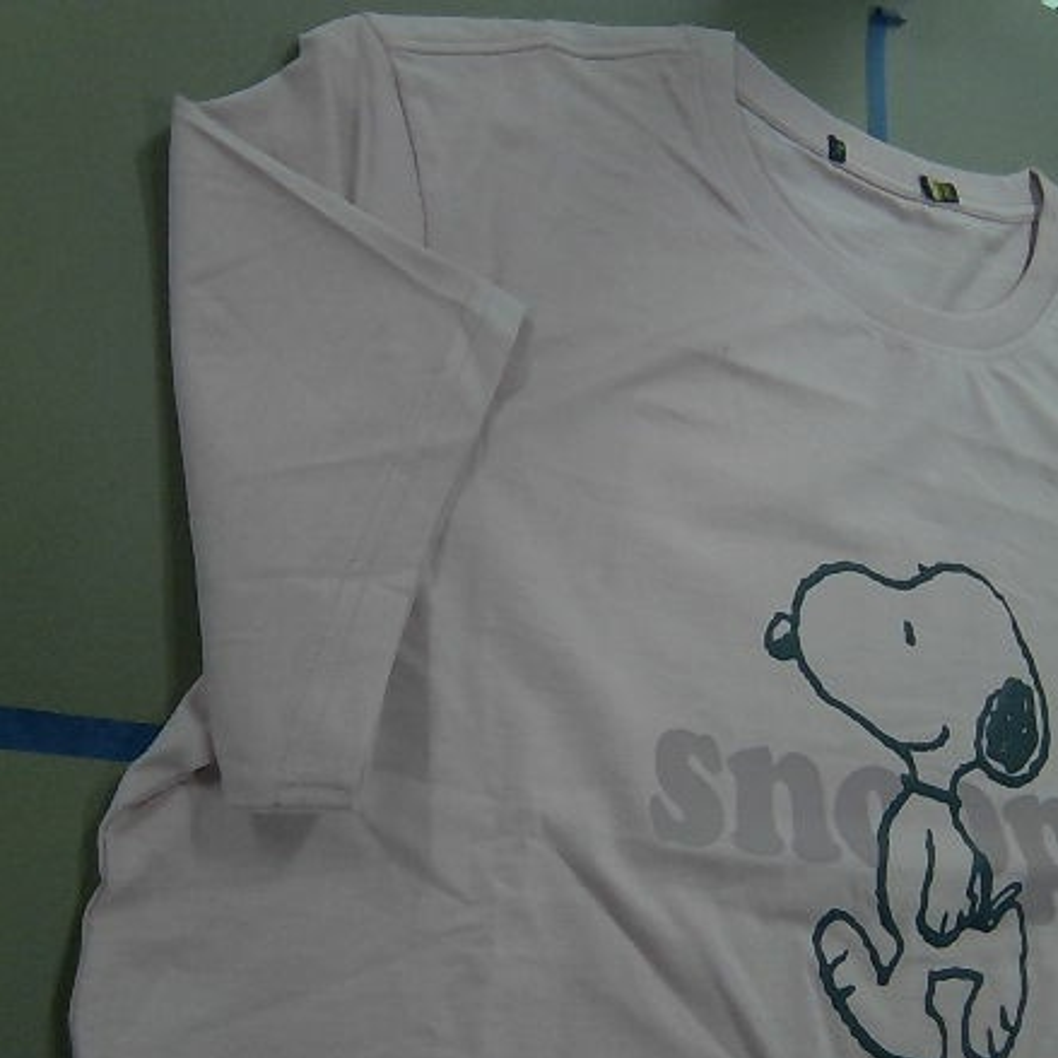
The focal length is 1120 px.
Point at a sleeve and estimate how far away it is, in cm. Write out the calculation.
Location: (341, 355)
Edge pixels: (179, 423), (487, 403)
Size in the image = √((487 − 179)² + (423 − 403)²) = 309 px
Actual size ≈ 9.2 cm
Depth = focal length × actual size ÷ size in the image = 1120 × 9.2 ÷ 309 = 33.3 cm
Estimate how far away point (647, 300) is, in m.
0.39
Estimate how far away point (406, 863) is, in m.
0.30
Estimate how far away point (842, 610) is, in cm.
38.3
